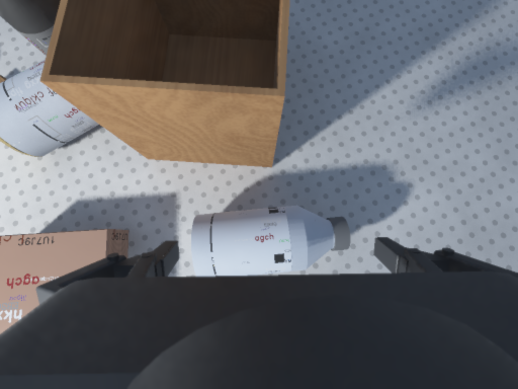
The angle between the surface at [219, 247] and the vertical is 86°.
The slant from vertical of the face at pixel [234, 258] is 65°.
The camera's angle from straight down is 11°.
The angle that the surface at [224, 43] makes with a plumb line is 89°.
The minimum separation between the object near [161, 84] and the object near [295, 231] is 4.7 cm.
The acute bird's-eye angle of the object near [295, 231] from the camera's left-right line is 5°.
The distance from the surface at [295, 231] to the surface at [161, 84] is 13.6 cm.
